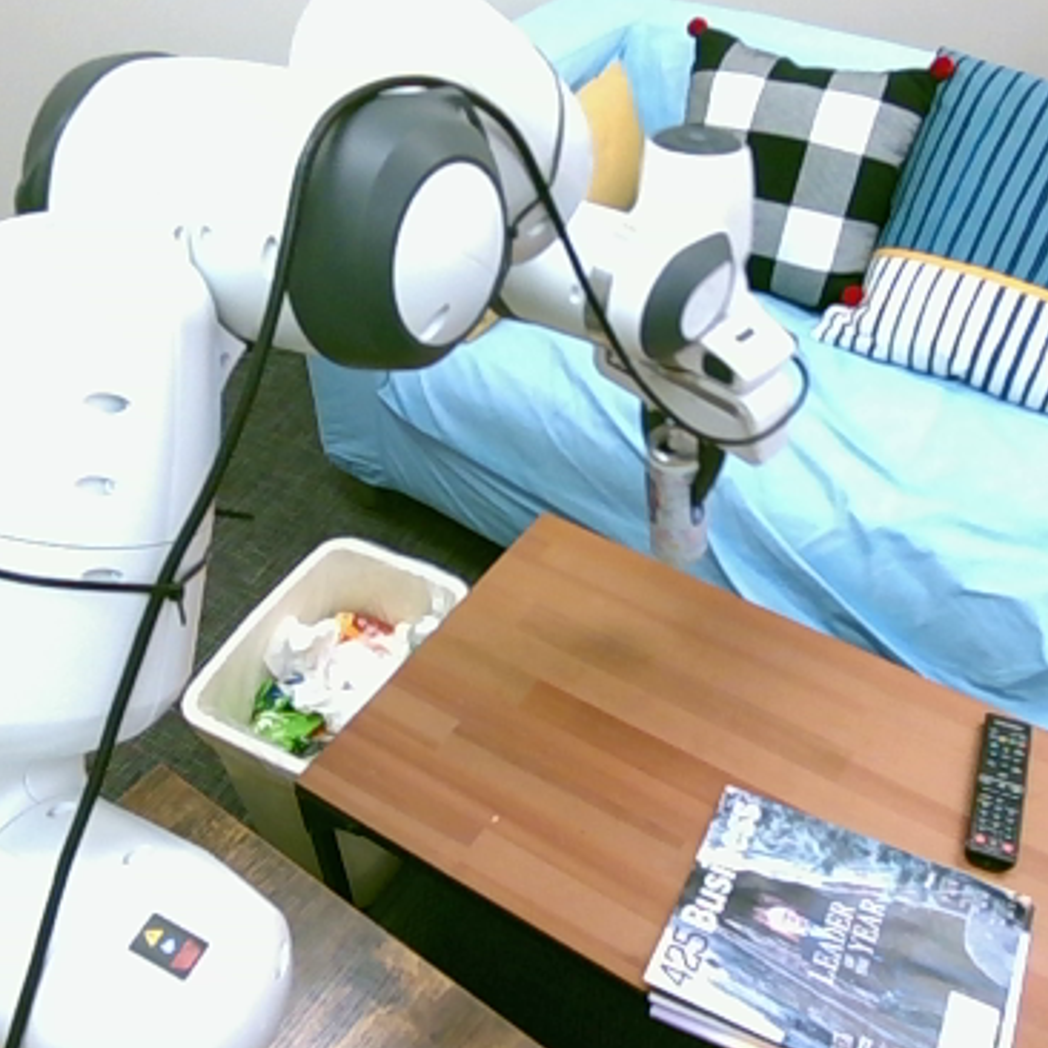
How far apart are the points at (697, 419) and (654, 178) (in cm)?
23.2
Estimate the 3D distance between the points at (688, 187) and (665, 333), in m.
0.103
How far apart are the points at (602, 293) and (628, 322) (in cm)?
2.7
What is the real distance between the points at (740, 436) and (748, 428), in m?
0.022
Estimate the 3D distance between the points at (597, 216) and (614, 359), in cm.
22.3
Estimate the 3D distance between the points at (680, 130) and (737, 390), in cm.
20.0
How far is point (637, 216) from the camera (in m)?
0.783
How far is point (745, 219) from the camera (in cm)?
83.6
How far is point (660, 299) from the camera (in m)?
0.766
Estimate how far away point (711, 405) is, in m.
0.935
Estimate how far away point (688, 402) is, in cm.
95.7
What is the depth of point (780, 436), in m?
0.926
